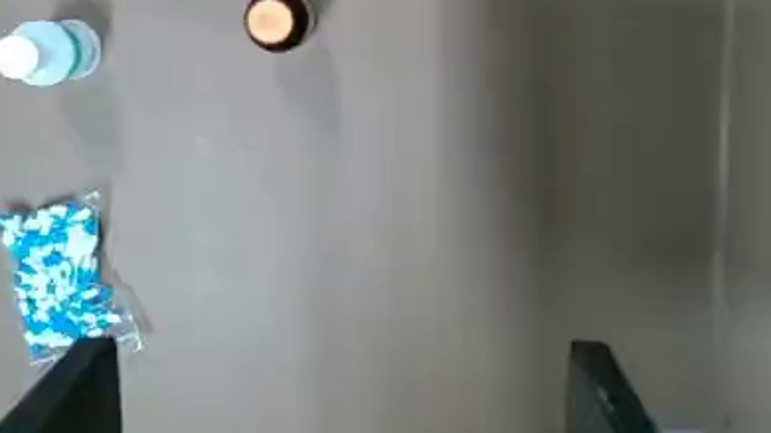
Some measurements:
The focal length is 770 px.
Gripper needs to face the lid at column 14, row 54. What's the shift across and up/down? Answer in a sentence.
The alignment correction needed for the lid at column 14, row 54 in the gripper frame is 24.4 centimeters left and 3.9 centimeters up.
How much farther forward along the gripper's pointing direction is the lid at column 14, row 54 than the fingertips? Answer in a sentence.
The along-axis distance from the fingertips to the lid at column 14, row 54 works out to 35.1 centimeters.
